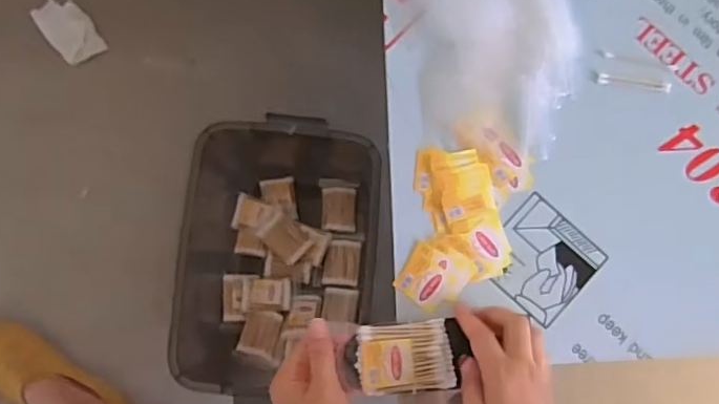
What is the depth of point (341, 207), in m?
0.973
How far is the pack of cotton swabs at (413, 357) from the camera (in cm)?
51.9
